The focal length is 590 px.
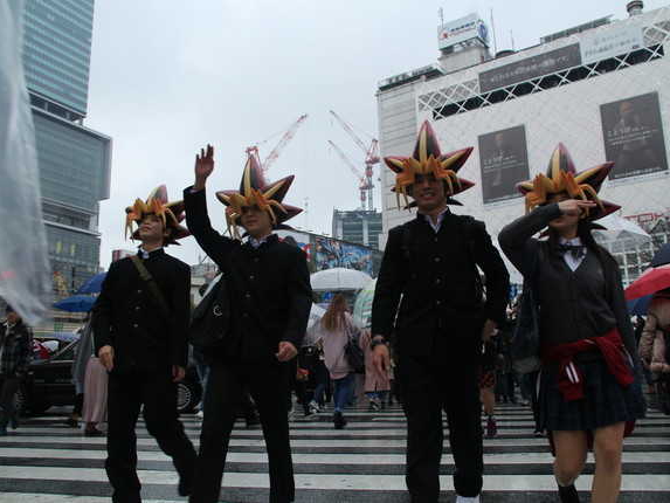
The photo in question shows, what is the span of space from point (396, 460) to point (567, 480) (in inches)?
96.4

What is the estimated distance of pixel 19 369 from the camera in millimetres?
7657

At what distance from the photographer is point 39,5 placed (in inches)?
87.9

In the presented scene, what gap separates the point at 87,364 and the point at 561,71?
6699 cm

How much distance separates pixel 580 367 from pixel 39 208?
2.42 metres

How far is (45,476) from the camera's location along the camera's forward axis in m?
4.75

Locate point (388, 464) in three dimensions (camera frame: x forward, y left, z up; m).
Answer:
(4.90, -0.45, -1.78)

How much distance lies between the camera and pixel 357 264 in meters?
65.8

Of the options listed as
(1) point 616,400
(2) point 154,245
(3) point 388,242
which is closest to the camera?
(1) point 616,400

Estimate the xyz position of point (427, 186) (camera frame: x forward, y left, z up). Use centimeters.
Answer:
(338, -53, 37)

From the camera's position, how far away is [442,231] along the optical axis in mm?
3234

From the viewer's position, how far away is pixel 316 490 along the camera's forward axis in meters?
4.03

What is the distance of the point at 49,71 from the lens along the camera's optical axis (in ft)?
10.5

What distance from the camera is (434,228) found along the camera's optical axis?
3267mm

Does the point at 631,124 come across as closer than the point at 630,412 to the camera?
No

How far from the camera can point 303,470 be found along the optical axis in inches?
188

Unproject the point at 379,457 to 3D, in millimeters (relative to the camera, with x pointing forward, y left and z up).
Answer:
(5284, -400, -1855)

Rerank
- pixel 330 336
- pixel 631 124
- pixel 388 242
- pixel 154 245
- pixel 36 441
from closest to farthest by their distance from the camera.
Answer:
pixel 388 242, pixel 154 245, pixel 36 441, pixel 330 336, pixel 631 124

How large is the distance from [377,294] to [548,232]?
39.1 inches

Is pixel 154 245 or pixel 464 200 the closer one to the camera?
pixel 154 245

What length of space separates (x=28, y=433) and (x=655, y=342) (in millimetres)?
7683

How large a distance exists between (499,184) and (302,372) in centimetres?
5924

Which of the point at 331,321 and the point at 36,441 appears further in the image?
the point at 331,321
